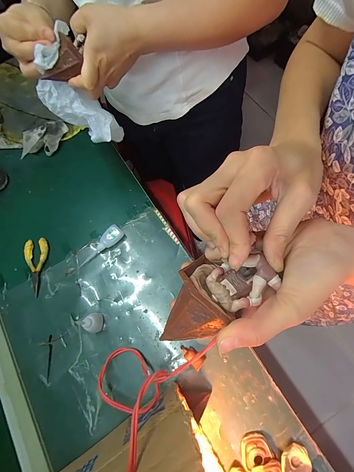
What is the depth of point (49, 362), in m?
0.45
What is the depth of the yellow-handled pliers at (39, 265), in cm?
51.6
